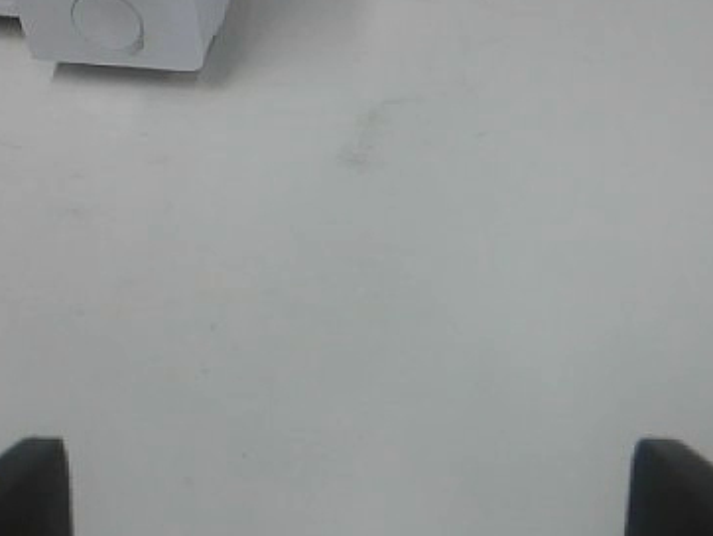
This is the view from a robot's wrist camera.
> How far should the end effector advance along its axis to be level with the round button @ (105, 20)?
16.1 inches
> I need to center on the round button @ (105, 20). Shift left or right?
left
